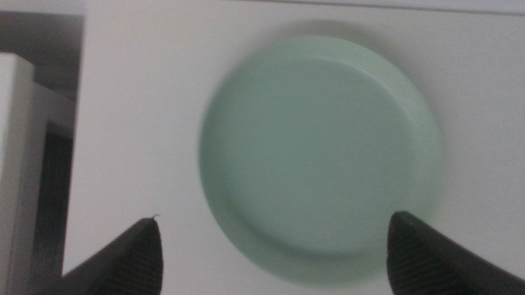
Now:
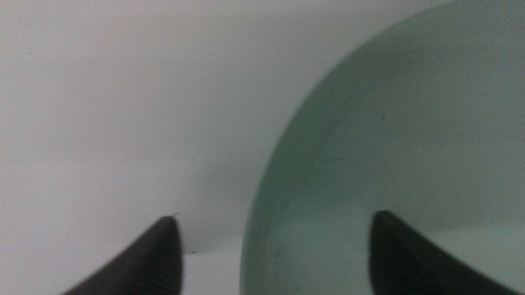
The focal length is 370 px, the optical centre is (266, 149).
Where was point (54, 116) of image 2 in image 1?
[127, 75]
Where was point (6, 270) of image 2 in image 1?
[101, 141]
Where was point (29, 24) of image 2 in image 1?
[117, 31]
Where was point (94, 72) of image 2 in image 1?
[146, 57]
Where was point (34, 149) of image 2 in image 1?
[117, 89]
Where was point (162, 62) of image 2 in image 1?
[178, 54]
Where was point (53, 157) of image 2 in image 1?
[125, 94]
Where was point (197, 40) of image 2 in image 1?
[194, 45]
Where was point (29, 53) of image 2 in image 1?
[117, 45]
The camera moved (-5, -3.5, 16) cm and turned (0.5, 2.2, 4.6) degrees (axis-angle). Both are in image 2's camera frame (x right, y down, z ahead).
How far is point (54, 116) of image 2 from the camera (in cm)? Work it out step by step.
Match in image 1: (127, 75)
Lens distortion: small
Corrected for the turn = (127, 75) rotated by (-0.5, -2.2, -4.6) degrees = (105, 89)
Parallax in x = 105 - 54 = 51 px
Pixels from centre = 105 - 266 = -161 px
Depth = (focal length × move right - pixels from centre × move ahead) / parallax = (370 × (-5) - (-161) × 16) / 51 = (-1850 - (-2576)) / 51 = 726 / 51 = 14.2 cm
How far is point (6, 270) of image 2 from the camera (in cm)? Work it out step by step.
Match in image 1: (101, 141)
Lens distortion: small
Corrected for the turn = (101, 141) rotated by (-0.5, -2.2, -4.6) degrees = (84, 158)
Parallax in y = 158 - 270 = -112 px
Pixels from centre = 158 - 149 = 9 px
Depth = (focal length × move down - pixels from centre × move ahead) / parallax = (370 × (-3.5) - 9 × 16) / (-112) = (-1295 - 144) / (-112) = -1439 / (-112) = 12.8 cm
